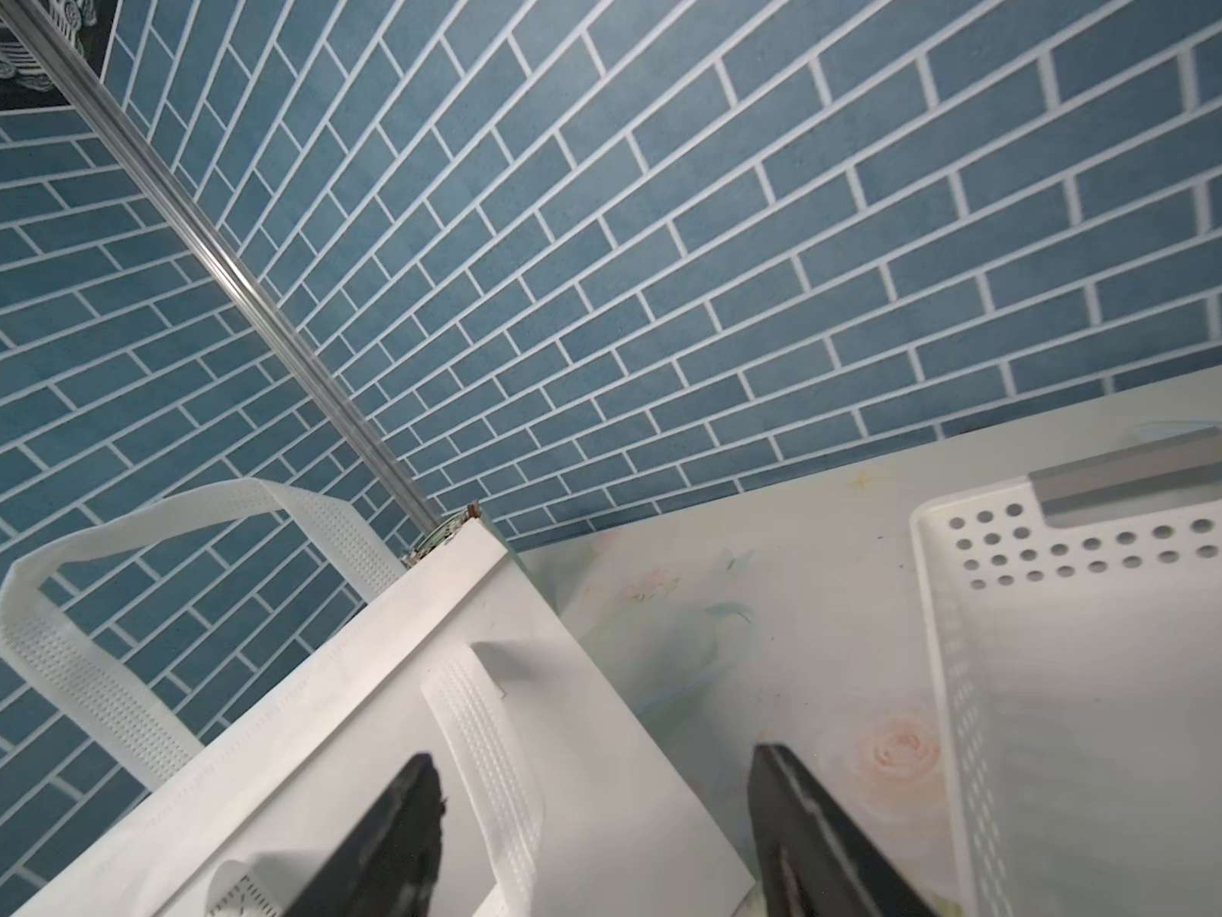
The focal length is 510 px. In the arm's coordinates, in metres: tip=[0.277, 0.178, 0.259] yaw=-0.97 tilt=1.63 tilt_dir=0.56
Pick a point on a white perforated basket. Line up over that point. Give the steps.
White perforated basket: pixel (1114, 548)
Spot straight below the gripper: below the image
Error right in the image ≈ 0.225 m
Error up in the image ≈ 0.196 m
Image right, in the arm's axes = (cos(yaw), sin(yaw)) = (cos(-0.97), sin(-0.97)) = (0.565, -0.825)
Image up, in the arm's axes = (-sin(yaw), cos(yaw)) = (0.825, 0.565)
Move = error right × image right + error up × image up = 0.225 × (0.565, -0.825) + 0.196 × (0.825, 0.565) = (0.289, -0.075) m
Goal = tip + move = (0.277, 0.178) + (0.289, -0.075) = (0.566, 0.103) m
Length of the move = √(0.289² + (-0.075)²) = 0.299 m
Lined up already (within 0.02 m)? 0.299 ≥ 0.02, so no
